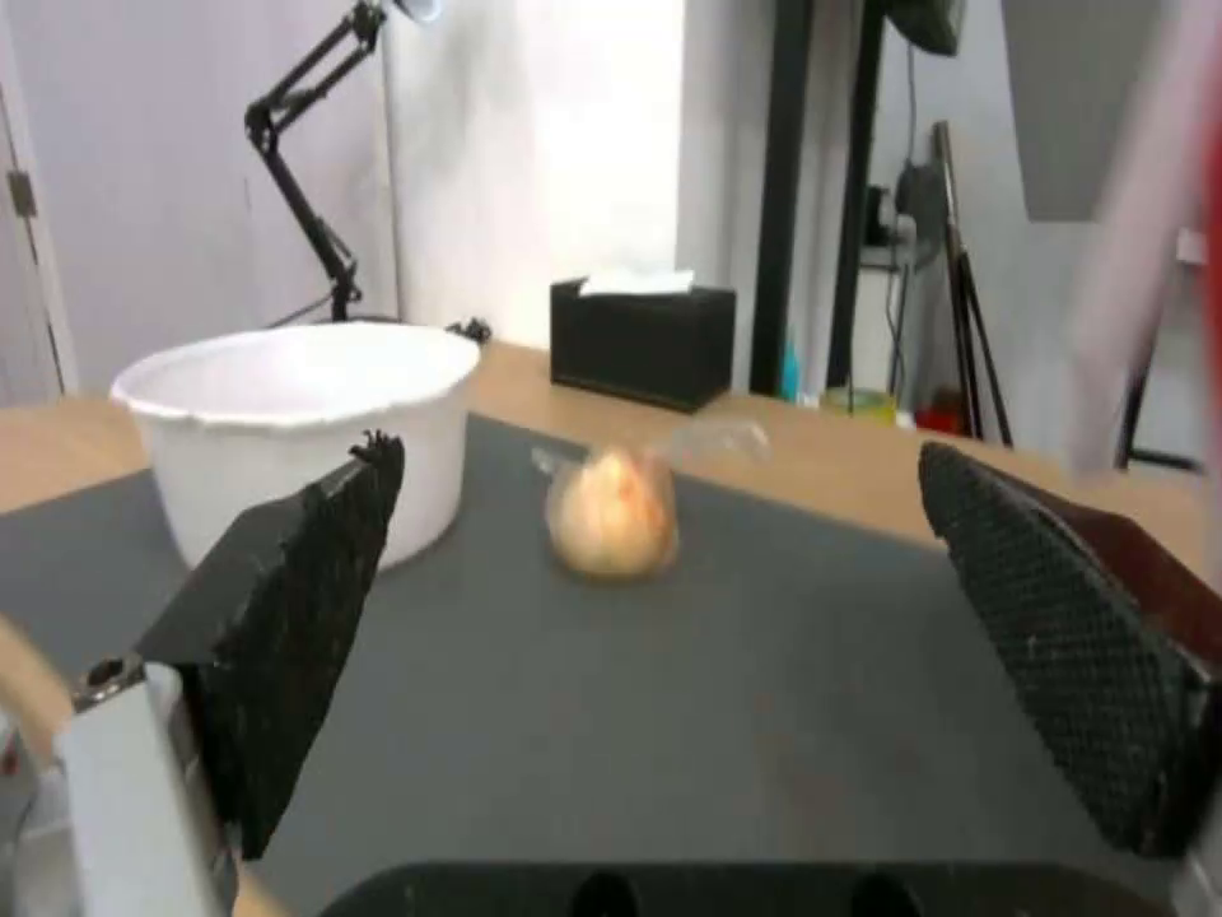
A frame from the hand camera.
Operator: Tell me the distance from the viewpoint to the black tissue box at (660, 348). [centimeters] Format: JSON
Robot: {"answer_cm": 71.9}
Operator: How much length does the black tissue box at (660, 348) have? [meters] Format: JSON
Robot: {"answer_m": 0.229}
